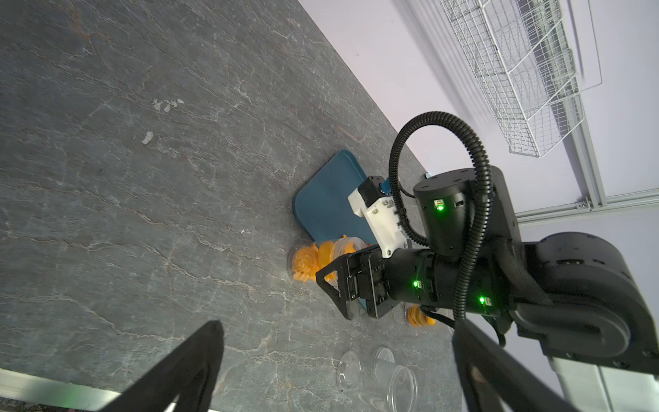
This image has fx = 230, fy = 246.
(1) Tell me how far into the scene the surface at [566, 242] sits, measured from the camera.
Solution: Roughly 15.4 centimetres.
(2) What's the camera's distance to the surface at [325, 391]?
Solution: Roughly 37.5 centimetres.
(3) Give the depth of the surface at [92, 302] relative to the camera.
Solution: Roughly 22.7 centimetres.
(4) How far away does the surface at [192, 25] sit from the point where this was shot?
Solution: Roughly 35.2 centimetres.
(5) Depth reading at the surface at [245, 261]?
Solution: Roughly 33.3 centimetres.
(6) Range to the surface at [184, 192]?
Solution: Roughly 29.9 centimetres.
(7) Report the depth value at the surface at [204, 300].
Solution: Roughly 29.0 centimetres.
